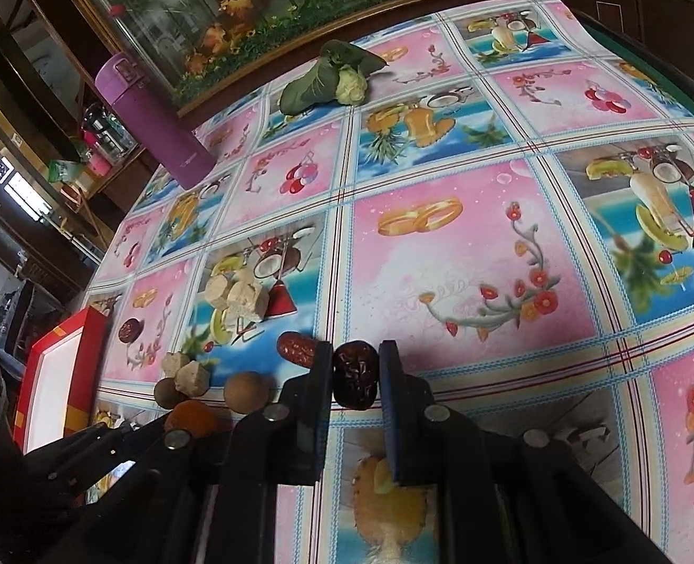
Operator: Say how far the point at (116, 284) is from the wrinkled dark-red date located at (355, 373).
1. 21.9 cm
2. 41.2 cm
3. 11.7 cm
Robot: 2
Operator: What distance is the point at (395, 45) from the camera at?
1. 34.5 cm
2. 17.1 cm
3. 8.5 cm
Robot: 1
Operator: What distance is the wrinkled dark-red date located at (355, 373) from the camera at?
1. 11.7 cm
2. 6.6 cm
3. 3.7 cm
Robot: 1
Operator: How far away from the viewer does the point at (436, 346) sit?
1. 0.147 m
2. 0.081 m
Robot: 1
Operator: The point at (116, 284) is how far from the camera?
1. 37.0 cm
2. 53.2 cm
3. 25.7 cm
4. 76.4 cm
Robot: 1
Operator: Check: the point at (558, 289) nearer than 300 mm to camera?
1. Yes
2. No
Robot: 1
